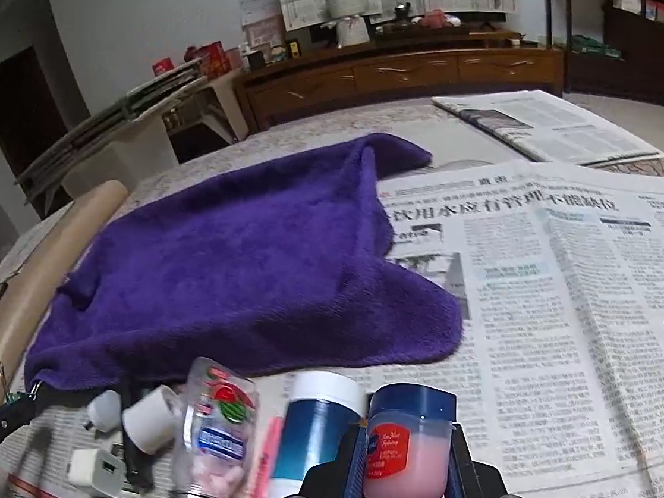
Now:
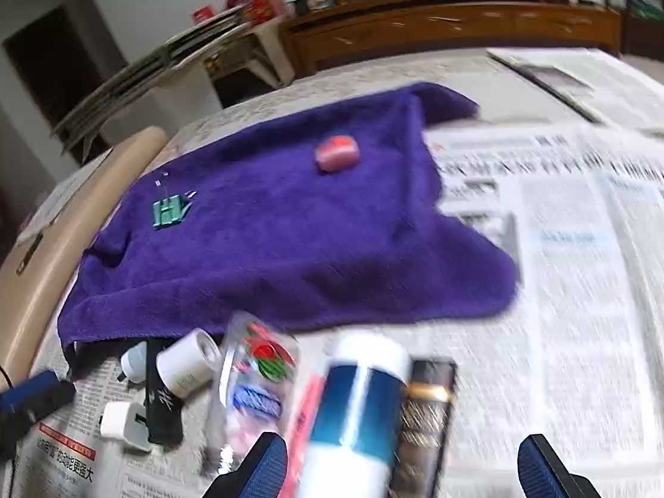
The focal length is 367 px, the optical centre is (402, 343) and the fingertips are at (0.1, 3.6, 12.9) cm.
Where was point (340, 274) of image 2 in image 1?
[292, 323]
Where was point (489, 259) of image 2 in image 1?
[431, 300]
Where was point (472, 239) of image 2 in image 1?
[415, 282]
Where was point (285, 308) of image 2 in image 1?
[243, 355]
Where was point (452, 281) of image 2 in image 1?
[396, 325]
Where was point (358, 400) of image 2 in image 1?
[317, 434]
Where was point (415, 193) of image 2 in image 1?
[361, 243]
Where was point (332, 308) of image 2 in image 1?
[286, 355]
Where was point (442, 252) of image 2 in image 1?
[385, 298]
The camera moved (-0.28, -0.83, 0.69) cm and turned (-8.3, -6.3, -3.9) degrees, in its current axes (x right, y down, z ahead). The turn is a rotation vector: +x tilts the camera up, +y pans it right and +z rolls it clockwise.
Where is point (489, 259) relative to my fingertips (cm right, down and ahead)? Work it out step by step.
Match in image 1: (431, 300)
Lens distortion: too large to triangulate
Depth ≈ 17.5 cm
Right of the camera ≈ 4.3 cm
Down from the camera ≈ -4.2 cm
Offset = (right, down, depth) - fingertips = (4.3, -4.2, 17.5) - (0.1, 3.6, 12.9) = (4.2, -7.8, 4.6) cm
Is that point where the fingertips would close? no
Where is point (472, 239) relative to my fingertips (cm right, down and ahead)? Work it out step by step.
Match in image 1: (415, 282)
Lens distortion: too large to triangulate
Depth ≈ 17.2 cm
Right of the camera ≈ 3.4 cm
Down from the camera ≈ -5.1 cm
Offset = (right, down, depth) - fingertips = (3.4, -5.1, 17.2) - (0.1, 3.6, 12.9) = (3.3, -8.7, 4.3) cm
Is that point where the fingertips would close? no
